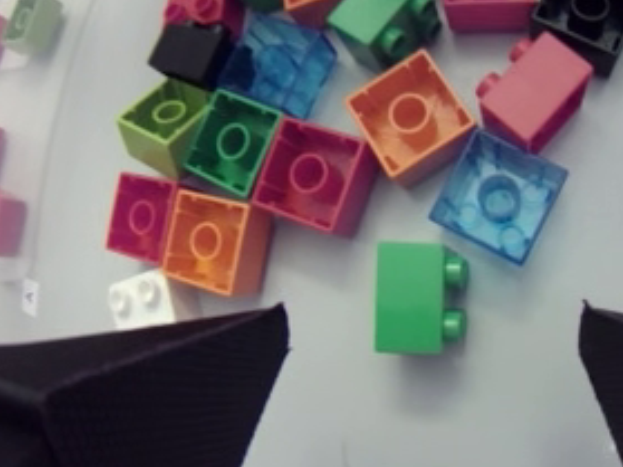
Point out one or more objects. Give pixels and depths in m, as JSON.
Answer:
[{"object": "green brick", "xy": [416, 298], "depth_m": 0.137}]

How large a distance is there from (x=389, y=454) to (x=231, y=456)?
3.76 inches

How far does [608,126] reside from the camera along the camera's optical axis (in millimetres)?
148

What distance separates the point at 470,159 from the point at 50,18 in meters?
0.224

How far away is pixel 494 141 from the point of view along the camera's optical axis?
0.139m

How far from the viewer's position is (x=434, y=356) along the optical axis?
16.4 cm

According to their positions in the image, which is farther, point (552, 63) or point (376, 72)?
point (376, 72)

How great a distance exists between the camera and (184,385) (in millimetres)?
71

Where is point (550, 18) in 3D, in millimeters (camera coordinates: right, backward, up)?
(79, -146, 73)

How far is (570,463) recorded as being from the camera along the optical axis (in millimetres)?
142

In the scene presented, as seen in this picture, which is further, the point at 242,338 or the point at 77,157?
the point at 77,157

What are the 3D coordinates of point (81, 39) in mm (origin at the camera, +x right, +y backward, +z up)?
(-136, -253, 103)

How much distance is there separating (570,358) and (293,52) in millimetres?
146

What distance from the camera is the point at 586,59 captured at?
141mm

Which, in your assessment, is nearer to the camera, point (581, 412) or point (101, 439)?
point (101, 439)

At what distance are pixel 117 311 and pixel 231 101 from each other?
0.301 feet

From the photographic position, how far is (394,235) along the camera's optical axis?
0.173 metres

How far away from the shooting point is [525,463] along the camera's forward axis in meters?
0.148
